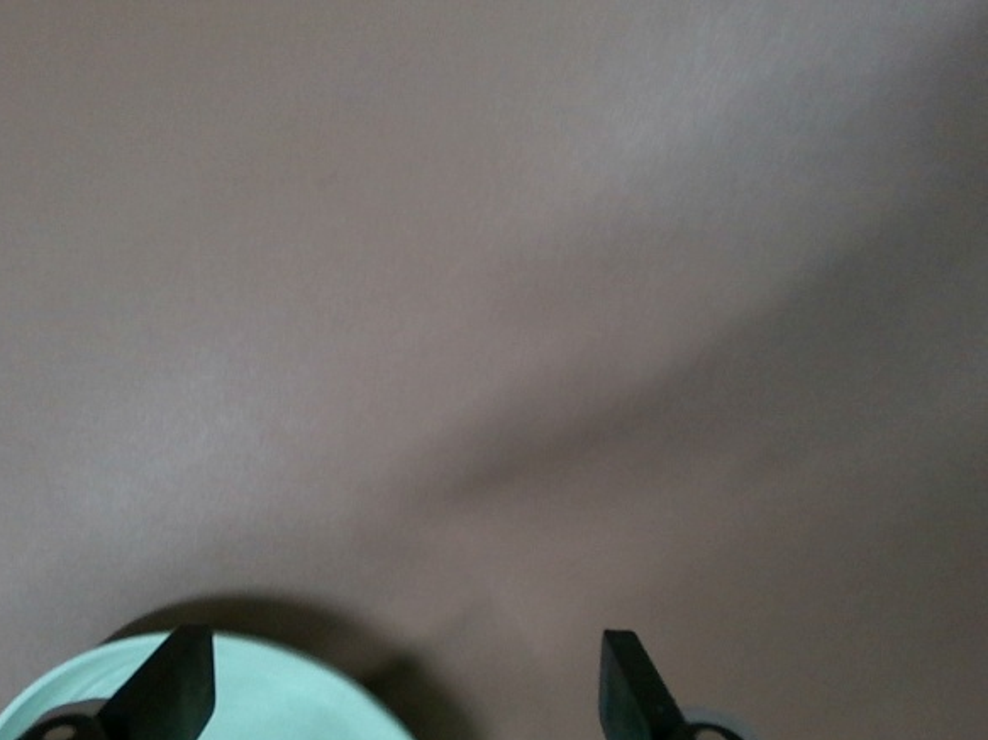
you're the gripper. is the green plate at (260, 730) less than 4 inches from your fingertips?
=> no
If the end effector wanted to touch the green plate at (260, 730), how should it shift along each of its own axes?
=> 2.6 inches to the left, 2.9 inches down, 3.6 inches forward
